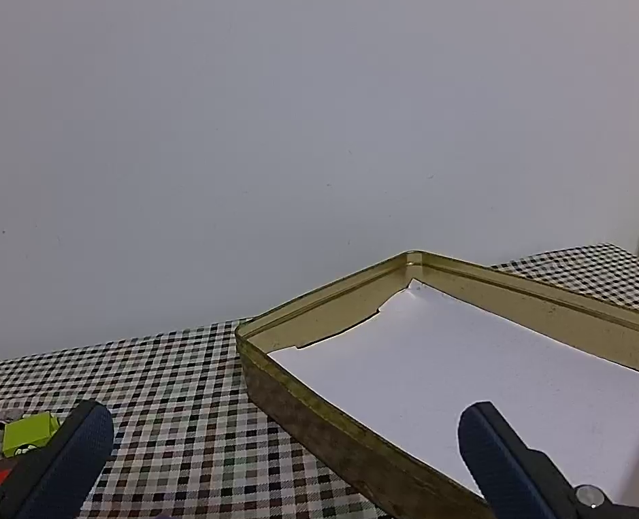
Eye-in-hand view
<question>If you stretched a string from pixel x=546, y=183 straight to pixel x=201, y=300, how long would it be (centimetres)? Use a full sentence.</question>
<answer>distance from pixel x=546, y=183 to pixel x=201, y=300 is roughly 40.8 centimetres</answer>
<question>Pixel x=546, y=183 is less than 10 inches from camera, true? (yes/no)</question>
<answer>No</answer>
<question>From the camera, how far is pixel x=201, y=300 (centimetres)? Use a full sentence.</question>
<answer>From where the picture was taken, pixel x=201, y=300 is about 40.0 centimetres away.</answer>
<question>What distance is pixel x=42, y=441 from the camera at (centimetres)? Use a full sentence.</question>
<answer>The z-distance from the camera to pixel x=42, y=441 is 20.2 centimetres.</answer>
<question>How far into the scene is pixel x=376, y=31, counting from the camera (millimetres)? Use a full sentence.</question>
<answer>Measured from the camera, pixel x=376, y=31 is 351 millimetres away.</answer>
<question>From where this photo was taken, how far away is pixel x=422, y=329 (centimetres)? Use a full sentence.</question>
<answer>In this image, the depth of pixel x=422, y=329 is roughly 33.1 centimetres.</answer>
